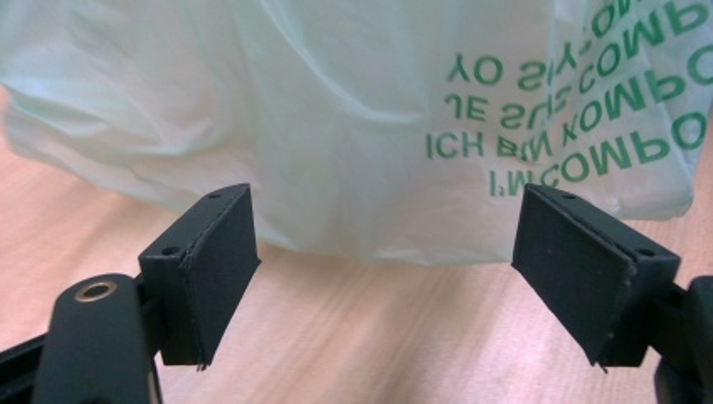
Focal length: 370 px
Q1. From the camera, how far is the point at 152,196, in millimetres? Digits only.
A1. 156

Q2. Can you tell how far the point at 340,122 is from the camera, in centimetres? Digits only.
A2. 12.1

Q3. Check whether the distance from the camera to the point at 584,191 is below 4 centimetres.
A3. No

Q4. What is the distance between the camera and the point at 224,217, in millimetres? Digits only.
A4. 86

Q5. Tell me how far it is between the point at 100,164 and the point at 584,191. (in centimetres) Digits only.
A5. 18.3

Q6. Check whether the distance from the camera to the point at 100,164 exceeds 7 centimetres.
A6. Yes

